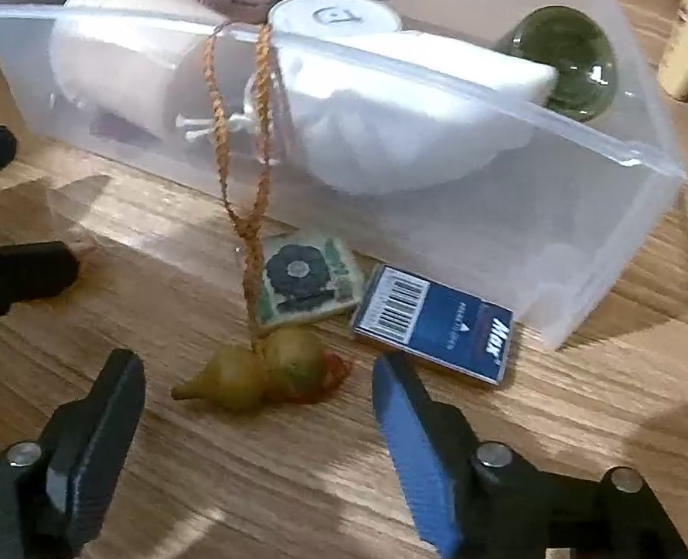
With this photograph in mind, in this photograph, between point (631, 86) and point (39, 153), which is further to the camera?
point (39, 153)

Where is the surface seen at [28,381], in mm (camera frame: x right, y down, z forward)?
(-95, 34, 122)

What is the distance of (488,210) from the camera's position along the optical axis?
0.12 m

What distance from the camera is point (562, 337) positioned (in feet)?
0.47

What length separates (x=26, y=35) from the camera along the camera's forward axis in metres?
0.13

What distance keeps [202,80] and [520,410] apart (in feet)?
0.45

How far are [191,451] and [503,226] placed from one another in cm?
10.2

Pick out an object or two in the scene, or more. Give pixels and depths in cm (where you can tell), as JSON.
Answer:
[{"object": "blue Max box", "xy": [434, 325], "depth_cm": 14.2}, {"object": "green square tile", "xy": [306, 279], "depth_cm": 14.2}, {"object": "small gourd charm", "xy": [263, 372], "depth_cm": 12.1}, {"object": "clear plastic bin", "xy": [642, 225]}]

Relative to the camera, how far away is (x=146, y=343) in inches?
5.34

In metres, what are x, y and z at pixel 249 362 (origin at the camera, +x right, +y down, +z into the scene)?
(-0.024, 0.022, 0.120)

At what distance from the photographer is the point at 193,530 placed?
0.10 meters

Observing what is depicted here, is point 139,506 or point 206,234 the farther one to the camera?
point 206,234

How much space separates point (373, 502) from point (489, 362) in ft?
0.17

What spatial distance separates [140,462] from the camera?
0.11 m

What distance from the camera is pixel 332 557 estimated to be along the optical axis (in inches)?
4.19

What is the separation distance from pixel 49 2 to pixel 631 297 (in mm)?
286

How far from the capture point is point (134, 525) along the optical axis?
103mm

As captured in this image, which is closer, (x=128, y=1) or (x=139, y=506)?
(x=139, y=506)
